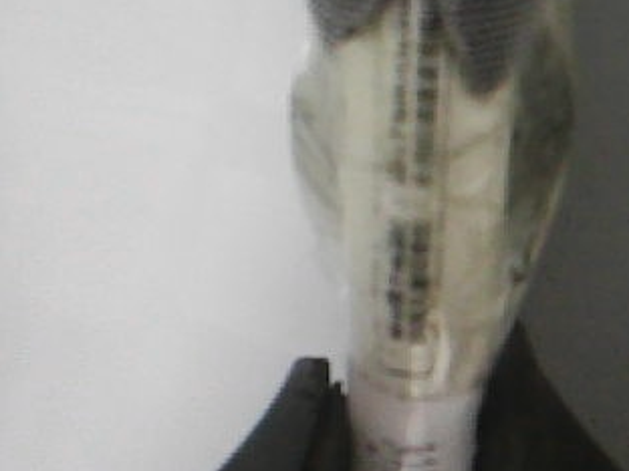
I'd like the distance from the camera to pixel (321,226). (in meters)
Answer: Roughly 0.098 meters.
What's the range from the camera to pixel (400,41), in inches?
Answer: Depth: 3.2 inches.
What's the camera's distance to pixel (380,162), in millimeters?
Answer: Somewhere near 87 millimeters.
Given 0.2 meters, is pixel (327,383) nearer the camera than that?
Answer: Yep
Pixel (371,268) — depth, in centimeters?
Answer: Somewhere near 9.4 centimeters.
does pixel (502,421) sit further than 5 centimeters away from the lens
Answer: Yep
